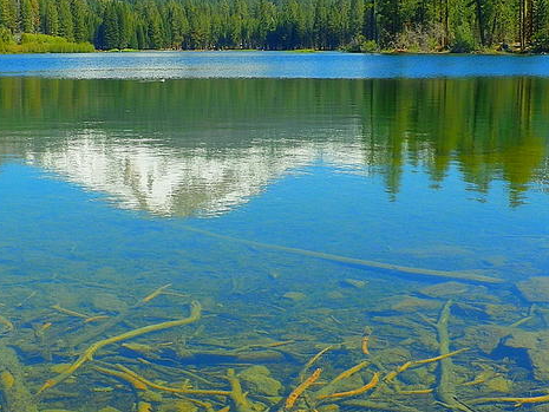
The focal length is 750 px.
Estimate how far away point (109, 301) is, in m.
7.58
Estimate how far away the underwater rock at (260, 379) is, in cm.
576.2
